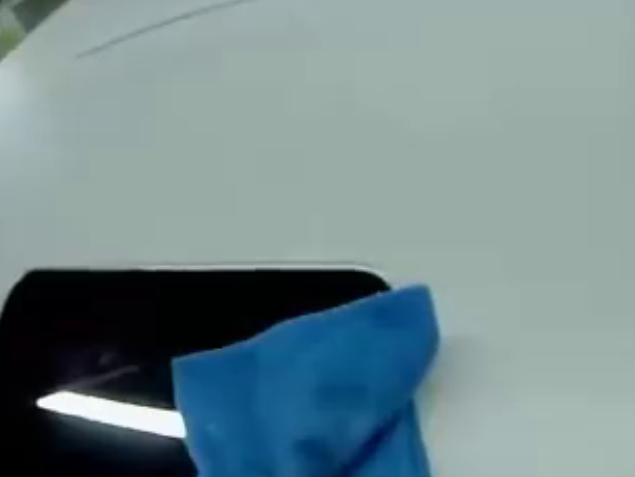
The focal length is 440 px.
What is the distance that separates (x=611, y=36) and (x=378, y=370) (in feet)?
1.03

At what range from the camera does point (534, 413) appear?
12.5 cm

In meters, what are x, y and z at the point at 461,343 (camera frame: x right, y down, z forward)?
(0.052, 0.036, 0.147)

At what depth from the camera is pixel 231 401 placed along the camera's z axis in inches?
4.77

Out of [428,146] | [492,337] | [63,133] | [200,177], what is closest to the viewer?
[492,337]

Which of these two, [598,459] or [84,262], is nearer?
[598,459]

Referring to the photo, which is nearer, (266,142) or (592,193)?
(592,193)

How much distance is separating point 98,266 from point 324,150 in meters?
0.14

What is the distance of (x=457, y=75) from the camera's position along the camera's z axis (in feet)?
0.81

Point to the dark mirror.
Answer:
(79, 407)

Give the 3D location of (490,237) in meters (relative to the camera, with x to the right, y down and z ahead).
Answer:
(0.072, -0.002, 0.171)

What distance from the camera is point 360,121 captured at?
23.6 centimetres

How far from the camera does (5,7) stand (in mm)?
2553

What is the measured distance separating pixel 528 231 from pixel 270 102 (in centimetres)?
17.5

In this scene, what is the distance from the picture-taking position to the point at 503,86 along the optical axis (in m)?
0.23

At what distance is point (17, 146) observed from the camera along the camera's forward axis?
0.37 meters

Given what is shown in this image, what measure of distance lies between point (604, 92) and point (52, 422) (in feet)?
1.13

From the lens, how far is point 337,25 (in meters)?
0.32
